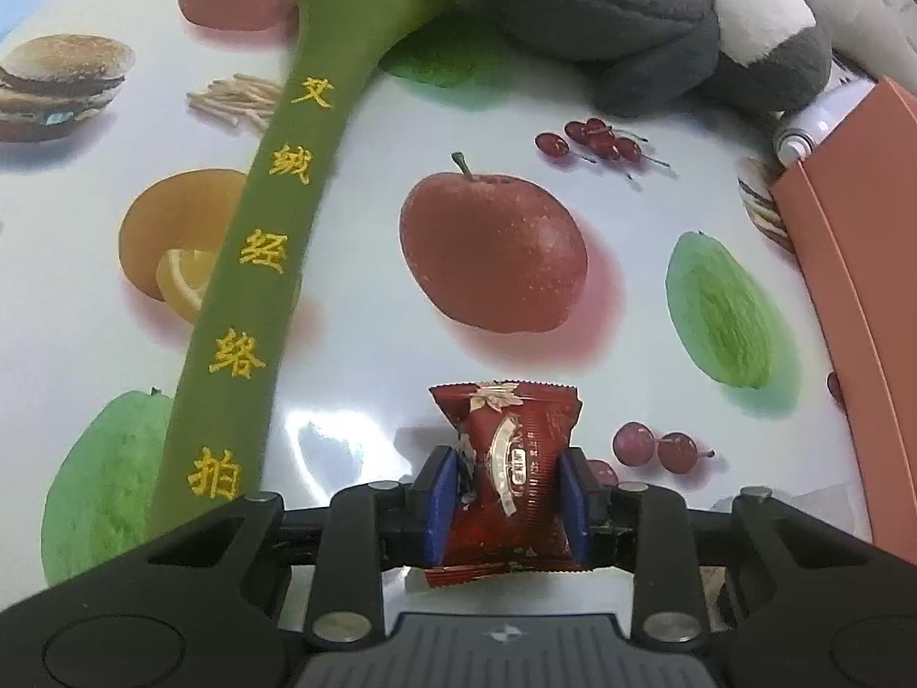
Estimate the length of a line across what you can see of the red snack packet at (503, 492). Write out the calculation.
Physical size: about 5.5 cm
Edge pixels: (502, 572), (505, 381)
Apparent size = sqrt((505 - 502)^2 + (572 - 381)^2) = 191 px
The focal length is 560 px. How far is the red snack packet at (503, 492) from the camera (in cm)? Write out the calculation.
Depth = focal length * physical size / apparent size = 560 * 5.5 / 191 = 16.1 cm
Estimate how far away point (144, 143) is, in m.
0.196
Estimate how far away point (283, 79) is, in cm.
24.0
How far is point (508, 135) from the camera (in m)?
0.274
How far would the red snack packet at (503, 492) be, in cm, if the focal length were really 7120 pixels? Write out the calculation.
Depth = focal length * physical size / apparent size = 7120 * 5.5 / 191 = 205.0 cm
